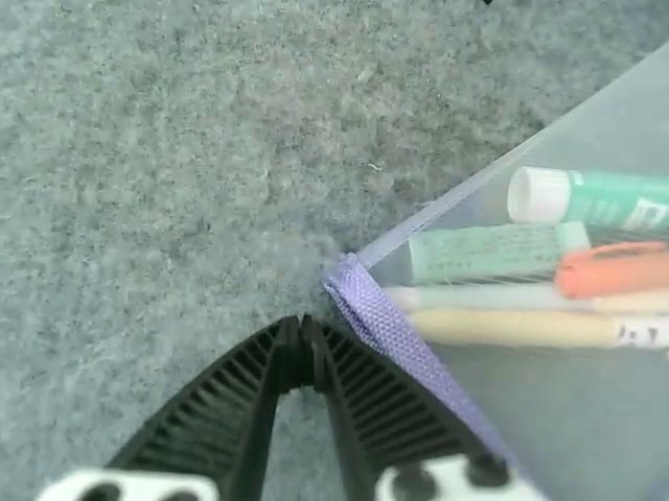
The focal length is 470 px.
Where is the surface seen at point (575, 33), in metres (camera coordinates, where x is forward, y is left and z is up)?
(0.186, -0.097, 0.082)

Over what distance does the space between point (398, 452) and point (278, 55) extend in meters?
0.140

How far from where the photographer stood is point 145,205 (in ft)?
0.515

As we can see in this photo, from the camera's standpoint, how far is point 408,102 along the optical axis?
0.174 meters

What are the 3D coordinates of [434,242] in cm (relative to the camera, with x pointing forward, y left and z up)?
(15.6, -3.6, 0.1)

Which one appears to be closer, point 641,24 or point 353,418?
point 353,418

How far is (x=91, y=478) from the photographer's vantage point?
2.87 inches

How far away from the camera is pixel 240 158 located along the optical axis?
16.3cm

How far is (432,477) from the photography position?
7.2 centimetres

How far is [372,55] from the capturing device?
6.89 inches

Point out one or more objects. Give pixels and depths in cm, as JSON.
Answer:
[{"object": "pale green block", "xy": [487, 256], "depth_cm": 15.4}, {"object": "cream stick", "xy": [512, 328], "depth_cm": 14.9}, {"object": "glue stick", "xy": [596, 198], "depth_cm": 15.7}, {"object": "orange pen", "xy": [613, 270], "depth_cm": 15.2}, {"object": "pouch", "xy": [364, 304], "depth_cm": 13.5}]

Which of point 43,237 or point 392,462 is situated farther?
point 43,237

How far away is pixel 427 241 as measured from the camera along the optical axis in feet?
0.513

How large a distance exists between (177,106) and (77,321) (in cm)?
7.8

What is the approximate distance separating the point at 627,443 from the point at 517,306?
5.3 centimetres

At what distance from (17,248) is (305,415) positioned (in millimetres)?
106

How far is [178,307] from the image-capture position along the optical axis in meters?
0.154
